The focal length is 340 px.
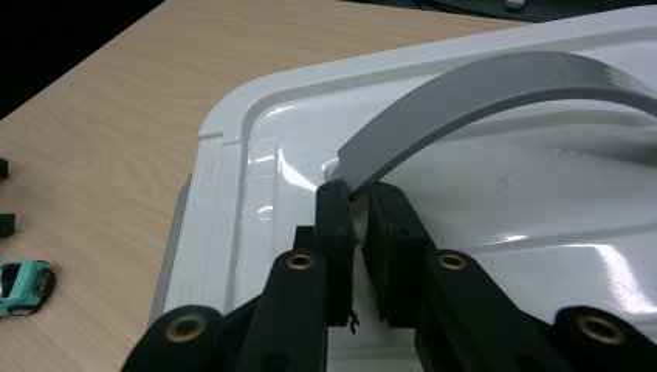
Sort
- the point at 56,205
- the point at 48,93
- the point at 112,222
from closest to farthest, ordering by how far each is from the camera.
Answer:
the point at 112,222 → the point at 56,205 → the point at 48,93

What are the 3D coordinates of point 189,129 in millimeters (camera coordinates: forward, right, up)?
(364, -150, 61)

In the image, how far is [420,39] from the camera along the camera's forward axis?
39.1cm

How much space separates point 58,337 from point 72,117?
28.3 cm

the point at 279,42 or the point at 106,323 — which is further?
the point at 279,42

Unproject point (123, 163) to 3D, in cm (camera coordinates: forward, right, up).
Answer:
(35.1, -21.4, 2.3)

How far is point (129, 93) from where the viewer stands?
42.4cm

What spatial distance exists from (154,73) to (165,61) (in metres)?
0.027

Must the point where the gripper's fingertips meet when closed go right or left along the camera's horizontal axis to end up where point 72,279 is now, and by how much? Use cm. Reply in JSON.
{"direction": "left", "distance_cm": 22.3}

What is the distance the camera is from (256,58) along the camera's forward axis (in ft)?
1.388

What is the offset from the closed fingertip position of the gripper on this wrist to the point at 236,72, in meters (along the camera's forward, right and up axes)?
(0.300, -0.121, 0.146)

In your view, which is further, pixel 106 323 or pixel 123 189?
pixel 123 189

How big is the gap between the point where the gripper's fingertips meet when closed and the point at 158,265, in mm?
226

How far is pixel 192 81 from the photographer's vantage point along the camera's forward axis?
0.416m

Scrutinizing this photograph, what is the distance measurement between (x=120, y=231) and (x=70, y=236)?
0.167ft

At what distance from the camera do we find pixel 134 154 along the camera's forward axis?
356 mm

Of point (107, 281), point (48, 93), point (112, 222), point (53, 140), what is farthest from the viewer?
point (48, 93)

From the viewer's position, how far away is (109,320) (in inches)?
9.97

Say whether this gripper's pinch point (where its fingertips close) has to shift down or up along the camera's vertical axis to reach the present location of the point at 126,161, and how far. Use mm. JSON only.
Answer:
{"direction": "up", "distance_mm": 31}

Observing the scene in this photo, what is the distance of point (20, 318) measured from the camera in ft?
0.872

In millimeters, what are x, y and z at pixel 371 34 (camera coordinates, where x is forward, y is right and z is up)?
(413, 53, 185)

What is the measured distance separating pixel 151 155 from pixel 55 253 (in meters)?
0.121

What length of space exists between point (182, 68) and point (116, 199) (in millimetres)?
201

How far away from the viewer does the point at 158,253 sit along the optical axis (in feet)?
0.922

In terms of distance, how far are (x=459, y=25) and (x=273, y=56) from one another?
0.740 ft

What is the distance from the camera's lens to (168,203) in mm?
309

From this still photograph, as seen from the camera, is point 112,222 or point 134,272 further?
point 112,222
